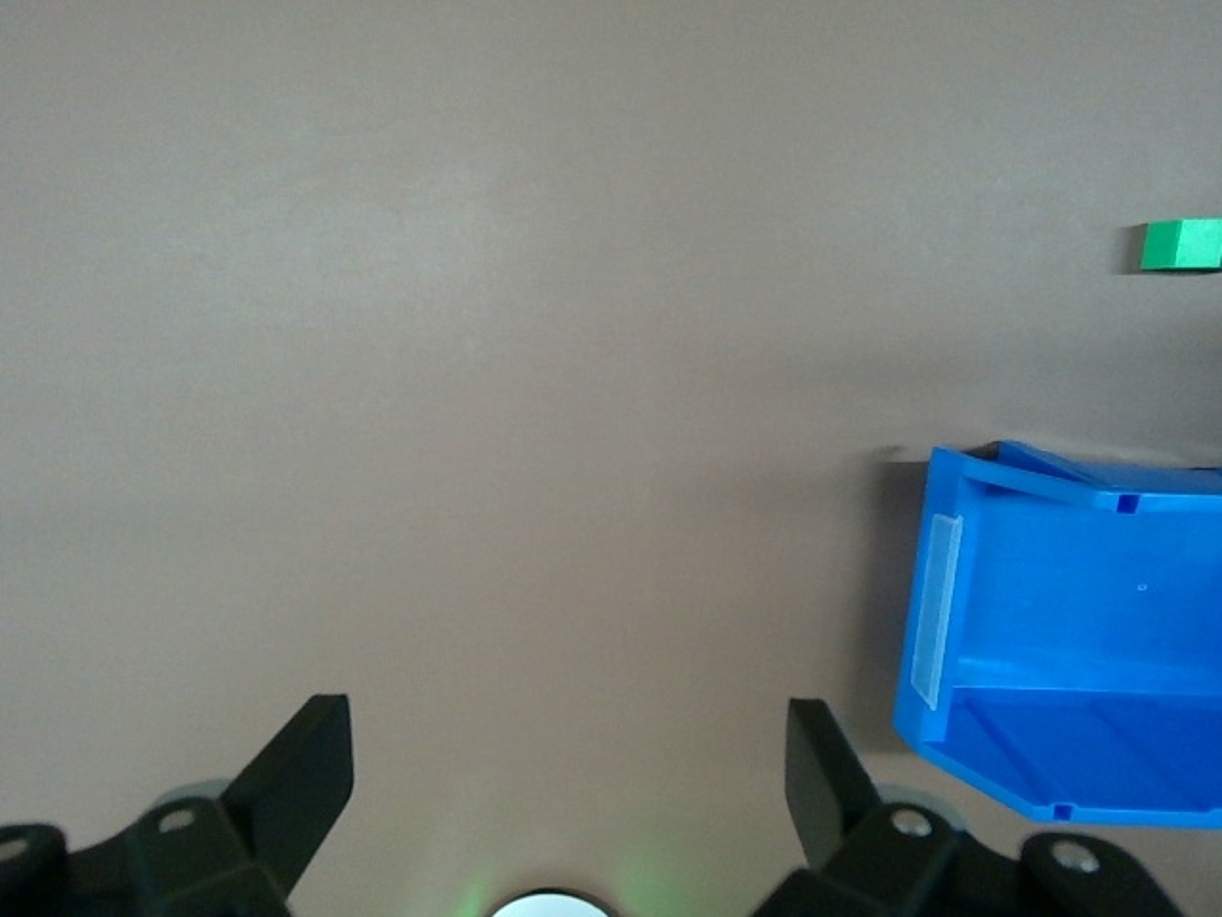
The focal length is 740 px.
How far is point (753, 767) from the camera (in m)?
0.661
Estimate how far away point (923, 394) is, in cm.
58.3
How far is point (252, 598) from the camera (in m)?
0.637
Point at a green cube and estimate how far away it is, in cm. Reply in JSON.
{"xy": [1177, 243], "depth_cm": 52.2}
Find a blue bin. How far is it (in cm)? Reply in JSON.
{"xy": [1062, 673], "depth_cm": 63.3}
